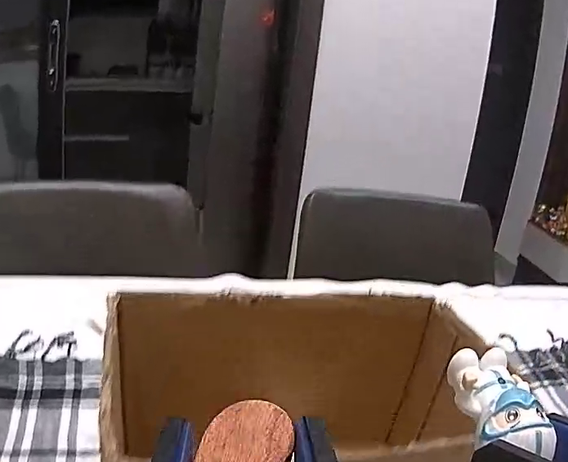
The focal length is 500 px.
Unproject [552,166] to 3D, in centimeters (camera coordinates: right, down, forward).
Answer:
(156.8, -42.3, 263.2)

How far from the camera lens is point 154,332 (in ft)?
1.021

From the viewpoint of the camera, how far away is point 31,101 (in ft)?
4.454

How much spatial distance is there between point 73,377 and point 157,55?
9.712 ft

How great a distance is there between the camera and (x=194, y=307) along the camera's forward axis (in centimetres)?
31.4

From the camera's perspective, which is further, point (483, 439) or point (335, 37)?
point (335, 37)

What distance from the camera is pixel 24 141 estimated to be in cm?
139.5

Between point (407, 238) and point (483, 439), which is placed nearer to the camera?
point (483, 439)

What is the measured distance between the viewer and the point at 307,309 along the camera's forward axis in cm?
33.5

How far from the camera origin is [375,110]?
151.3 centimetres

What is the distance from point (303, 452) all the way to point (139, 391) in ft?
0.835

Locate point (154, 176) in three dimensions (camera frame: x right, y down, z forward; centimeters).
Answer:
(-86.1, -38.0, 328.6)

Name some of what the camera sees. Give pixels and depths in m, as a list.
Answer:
- open cardboard box [158, 370]: 0.322 m
- figurine [498, 403]: 0.137 m

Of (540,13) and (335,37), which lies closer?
(335,37)

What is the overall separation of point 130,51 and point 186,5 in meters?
0.467

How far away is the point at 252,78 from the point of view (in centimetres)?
161.9

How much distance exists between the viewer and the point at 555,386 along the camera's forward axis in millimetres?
531

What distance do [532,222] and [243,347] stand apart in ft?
9.210
